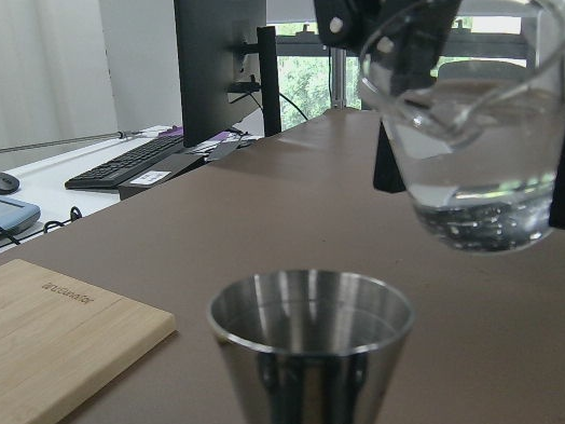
point (376, 204) vs point (27, 51) nearer: point (376, 204)
point (538, 415) depth estimate (mm): 349
point (456, 263) distance from point (538, 415) (mm): 222
depth to point (456, 263) (mm): 554
point (66, 196) depth estimate (mm): 1091
depth reading for point (166, 349) (mm): 429
